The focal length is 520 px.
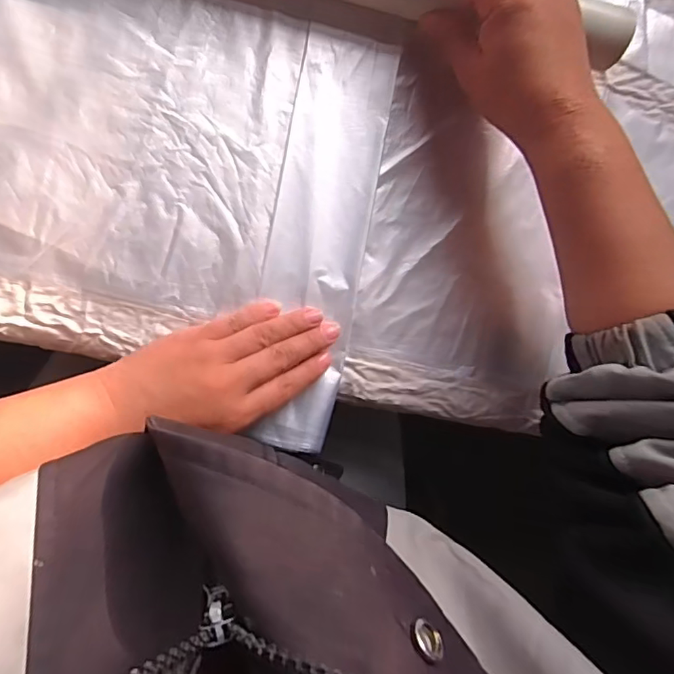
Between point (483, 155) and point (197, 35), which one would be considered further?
point (483, 155)

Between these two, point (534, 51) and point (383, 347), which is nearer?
point (534, 51)

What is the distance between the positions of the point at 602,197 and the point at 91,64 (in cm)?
29.9

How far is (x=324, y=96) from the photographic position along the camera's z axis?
323 mm

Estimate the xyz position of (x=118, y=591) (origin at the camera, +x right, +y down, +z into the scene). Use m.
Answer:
(-0.081, 0.093, 0.191)

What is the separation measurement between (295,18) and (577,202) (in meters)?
0.206

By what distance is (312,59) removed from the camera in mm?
319

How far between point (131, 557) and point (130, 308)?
0.154 m

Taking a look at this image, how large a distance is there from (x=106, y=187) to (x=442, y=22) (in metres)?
0.226

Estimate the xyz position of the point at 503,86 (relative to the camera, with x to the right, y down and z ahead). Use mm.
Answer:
(92, -141, 288)

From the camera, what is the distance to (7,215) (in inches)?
10.97

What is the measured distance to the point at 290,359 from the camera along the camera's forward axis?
30.9 centimetres

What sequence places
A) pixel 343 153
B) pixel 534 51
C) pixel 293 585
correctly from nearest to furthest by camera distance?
pixel 293 585, pixel 534 51, pixel 343 153

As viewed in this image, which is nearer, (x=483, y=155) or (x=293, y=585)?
(x=293, y=585)

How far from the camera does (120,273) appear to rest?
0.299 meters

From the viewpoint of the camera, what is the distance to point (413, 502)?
21.59 inches

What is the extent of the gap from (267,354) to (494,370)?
0.161m

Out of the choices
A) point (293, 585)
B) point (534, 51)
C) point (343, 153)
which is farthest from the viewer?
point (343, 153)

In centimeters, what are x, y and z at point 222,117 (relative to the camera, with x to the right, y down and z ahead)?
(-7.2, -13.8, 30.8)

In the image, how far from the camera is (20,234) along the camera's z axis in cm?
28.2

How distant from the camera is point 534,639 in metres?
0.225

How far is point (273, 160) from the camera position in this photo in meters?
0.318

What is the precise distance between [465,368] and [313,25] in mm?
247
